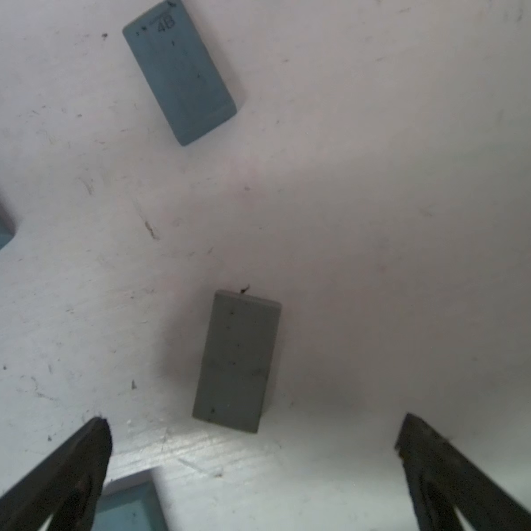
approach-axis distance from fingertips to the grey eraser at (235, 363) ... 2.0 centimeters
